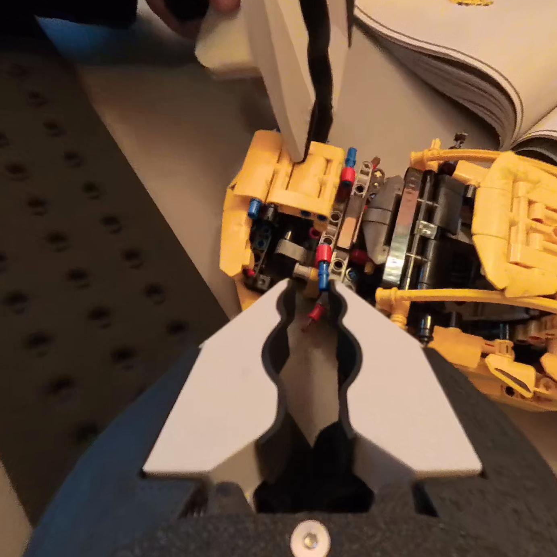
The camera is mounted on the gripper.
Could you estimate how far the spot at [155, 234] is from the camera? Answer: That's 17.8 cm.
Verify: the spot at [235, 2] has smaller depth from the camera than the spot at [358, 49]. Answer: Yes
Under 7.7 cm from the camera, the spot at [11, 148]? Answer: No
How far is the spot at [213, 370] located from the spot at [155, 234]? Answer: Just about 11.1 cm.
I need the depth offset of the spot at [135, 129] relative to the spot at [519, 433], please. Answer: The spot at [135, 129] is 16.3 cm farther back.
